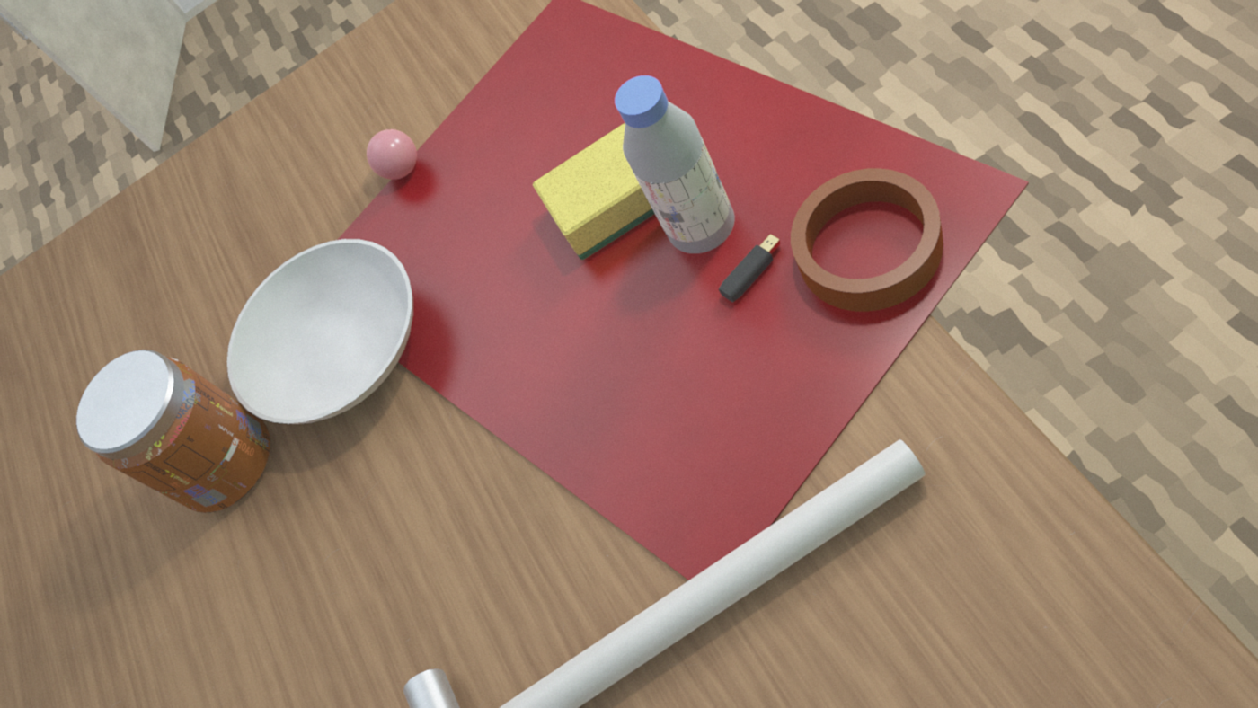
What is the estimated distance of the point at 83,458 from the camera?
35.01 inches

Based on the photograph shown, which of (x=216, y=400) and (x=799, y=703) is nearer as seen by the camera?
(x=799, y=703)

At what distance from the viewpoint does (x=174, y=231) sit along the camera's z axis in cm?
98.3

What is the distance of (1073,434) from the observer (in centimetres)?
136.5

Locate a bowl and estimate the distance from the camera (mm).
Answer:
[321, 332], 859 mm

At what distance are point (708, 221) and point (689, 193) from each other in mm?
36

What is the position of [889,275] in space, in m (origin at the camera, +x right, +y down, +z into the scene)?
(0.162, -0.049, 0.697)

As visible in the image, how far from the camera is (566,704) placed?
0.64 metres

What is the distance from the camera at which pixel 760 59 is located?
1.82 metres

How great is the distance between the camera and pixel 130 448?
728 mm

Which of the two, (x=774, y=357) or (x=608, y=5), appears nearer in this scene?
(x=774, y=357)

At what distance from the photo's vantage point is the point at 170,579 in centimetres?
80.4

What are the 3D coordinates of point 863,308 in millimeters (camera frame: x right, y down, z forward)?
(151, -29, 715)

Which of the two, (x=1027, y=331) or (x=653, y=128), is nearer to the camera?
(x=653, y=128)

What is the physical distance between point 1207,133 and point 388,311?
3.892 ft

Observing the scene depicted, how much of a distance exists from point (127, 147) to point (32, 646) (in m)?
1.69

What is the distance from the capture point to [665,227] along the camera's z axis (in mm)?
770

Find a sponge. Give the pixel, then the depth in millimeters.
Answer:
[595, 195], 792 millimeters

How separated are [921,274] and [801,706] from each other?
273mm
